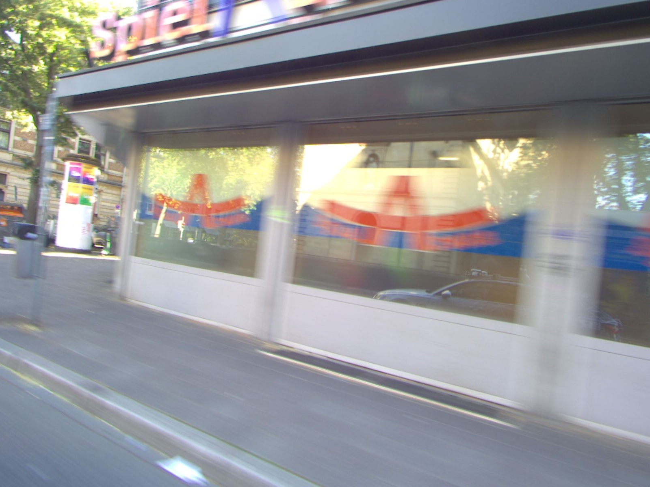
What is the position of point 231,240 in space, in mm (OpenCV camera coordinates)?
(-2424, -86, 10265)

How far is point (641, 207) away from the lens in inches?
148

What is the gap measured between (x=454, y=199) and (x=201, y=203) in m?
3.84

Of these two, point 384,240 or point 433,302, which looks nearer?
point 433,302

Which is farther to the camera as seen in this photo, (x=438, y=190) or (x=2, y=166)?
(x=2, y=166)

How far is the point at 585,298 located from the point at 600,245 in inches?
19.7

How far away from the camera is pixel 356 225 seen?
16.7 feet

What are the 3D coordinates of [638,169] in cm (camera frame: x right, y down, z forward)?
(283, -64, 381)

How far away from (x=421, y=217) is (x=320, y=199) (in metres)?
1.34

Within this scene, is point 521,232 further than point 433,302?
No

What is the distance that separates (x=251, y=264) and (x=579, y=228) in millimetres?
7674

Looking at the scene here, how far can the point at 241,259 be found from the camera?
10.2 metres

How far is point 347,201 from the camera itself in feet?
16.8

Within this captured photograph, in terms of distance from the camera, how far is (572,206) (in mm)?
3932

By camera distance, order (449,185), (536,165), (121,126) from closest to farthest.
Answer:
(536,165), (449,185), (121,126)

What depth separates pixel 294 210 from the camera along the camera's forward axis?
5481 millimetres

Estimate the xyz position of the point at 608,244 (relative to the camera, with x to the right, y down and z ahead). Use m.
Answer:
(2.60, 0.01, 3.84)

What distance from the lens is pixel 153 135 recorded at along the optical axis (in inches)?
277

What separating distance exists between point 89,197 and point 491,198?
1757 cm

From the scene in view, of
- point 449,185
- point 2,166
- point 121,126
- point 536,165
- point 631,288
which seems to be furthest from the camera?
point 2,166

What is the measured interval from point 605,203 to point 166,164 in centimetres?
614

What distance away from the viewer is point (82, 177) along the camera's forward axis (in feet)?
55.1

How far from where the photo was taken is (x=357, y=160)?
202 inches
